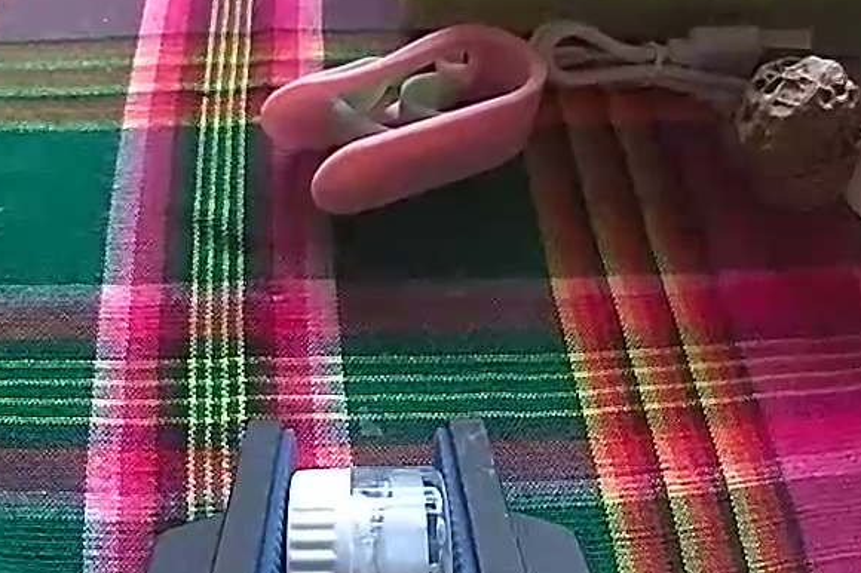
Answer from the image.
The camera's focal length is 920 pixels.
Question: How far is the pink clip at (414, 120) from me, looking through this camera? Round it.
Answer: Approximately 0.16 m.

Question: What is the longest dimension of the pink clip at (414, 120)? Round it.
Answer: About 0.04 m.

